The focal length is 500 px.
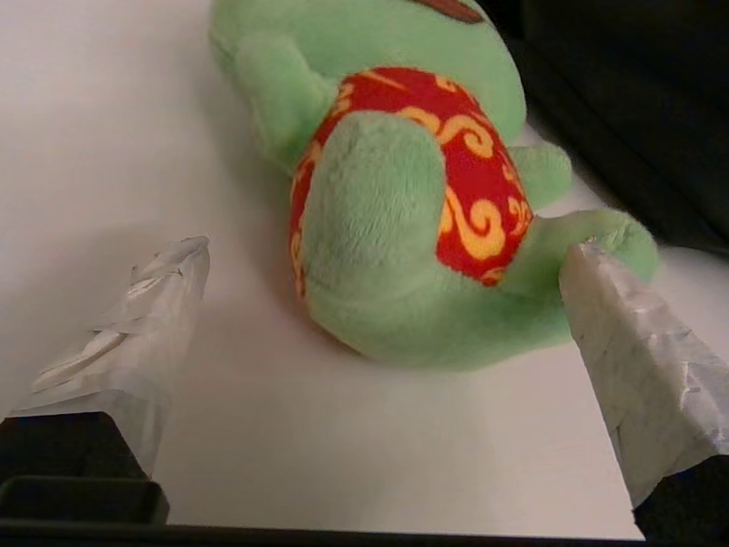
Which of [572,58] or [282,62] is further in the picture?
[572,58]

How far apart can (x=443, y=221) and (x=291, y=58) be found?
7.0 centimetres

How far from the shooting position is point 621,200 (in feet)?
0.990

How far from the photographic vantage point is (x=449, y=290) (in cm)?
14.2

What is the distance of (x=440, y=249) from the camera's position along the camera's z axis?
140 millimetres

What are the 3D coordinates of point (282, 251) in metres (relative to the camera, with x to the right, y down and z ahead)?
(-0.032, -0.008, 0.189)

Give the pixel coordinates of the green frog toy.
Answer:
(375, 189)

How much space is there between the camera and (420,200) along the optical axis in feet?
0.429

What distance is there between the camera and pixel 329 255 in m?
0.140

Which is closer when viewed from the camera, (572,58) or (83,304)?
(83,304)

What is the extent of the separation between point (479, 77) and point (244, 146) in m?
0.105

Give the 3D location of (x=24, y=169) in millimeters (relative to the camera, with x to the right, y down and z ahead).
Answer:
(-125, -38, 174)

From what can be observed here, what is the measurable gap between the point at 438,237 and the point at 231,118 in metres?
0.139

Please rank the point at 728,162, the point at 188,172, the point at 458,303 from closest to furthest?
1. the point at 458,303
2. the point at 188,172
3. the point at 728,162

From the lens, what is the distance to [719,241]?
269mm

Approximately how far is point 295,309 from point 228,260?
3.1 centimetres

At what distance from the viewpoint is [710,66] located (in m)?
0.293

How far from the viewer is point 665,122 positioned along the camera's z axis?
295 mm
